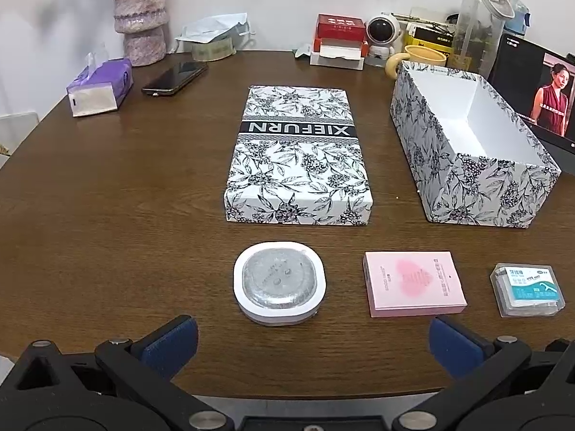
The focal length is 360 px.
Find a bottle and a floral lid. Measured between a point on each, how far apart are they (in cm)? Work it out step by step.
Bottle: at (482, 20), depth ≈ 55.2 cm
Floral lid: at (298, 154), depth ≈ 40.1 cm
Gap across the image ≈ 47.4 cm
Depth gap = 55.2 - 40.1 = 15.1 cm
Straight-line distance = sqrt(gap across the image^2 + depth gap^2) = sqrt(47.4^2 + 15.1^2) = 49.7 cm
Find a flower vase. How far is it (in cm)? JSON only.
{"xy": [139, 20], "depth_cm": 56.1}
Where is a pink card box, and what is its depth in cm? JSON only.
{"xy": [415, 282], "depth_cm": 31.9}
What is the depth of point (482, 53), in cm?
60.7
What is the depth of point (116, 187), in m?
0.399
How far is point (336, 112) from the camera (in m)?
0.476
